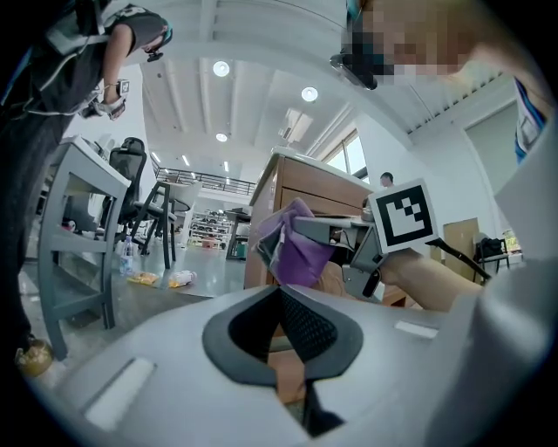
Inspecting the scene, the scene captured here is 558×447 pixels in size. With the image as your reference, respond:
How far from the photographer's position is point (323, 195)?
0.934 ft

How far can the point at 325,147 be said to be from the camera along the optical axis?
518.4cm

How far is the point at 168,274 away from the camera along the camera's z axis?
688 millimetres

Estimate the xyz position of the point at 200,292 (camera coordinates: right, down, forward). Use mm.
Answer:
(-374, 348, 534)

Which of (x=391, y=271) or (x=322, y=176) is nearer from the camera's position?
(x=391, y=271)

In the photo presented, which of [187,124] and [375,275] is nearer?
[375,275]

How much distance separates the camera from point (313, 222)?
186 mm

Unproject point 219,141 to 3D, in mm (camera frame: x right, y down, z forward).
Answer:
(-3237, -4301, 6202)

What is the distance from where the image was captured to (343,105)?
3573 millimetres

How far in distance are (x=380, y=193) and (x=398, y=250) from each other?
6.2 cm

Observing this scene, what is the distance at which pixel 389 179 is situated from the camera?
2462 mm

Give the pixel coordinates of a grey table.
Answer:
[78, 174]

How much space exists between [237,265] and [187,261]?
60.2 cm

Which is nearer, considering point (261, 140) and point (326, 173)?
point (326, 173)

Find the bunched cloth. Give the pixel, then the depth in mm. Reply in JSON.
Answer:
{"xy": [296, 248], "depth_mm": 211}

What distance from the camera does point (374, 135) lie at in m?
2.811

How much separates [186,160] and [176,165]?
61.9 cm

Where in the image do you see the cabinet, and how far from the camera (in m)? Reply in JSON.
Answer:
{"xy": [305, 196], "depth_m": 0.268}

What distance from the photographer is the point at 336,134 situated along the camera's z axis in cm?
449.4

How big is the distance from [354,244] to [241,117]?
24.076 feet
